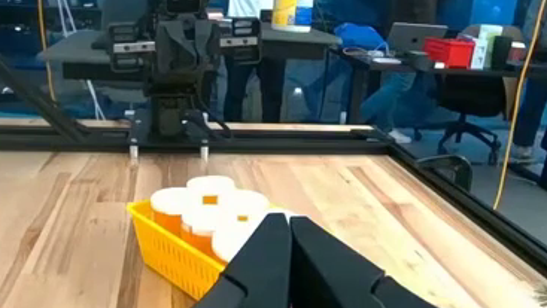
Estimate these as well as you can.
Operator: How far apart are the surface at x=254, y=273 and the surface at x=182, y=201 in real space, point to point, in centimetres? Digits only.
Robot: 35.9
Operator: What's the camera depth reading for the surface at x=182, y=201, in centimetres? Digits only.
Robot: 42.6
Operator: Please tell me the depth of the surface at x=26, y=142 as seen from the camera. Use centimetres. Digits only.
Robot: 70.4
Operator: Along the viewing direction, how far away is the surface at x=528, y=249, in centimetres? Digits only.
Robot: 52.1
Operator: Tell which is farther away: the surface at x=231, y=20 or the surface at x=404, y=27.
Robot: surface at x=404, y=27
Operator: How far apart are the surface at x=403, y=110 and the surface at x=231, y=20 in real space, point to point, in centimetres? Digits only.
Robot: 299.5
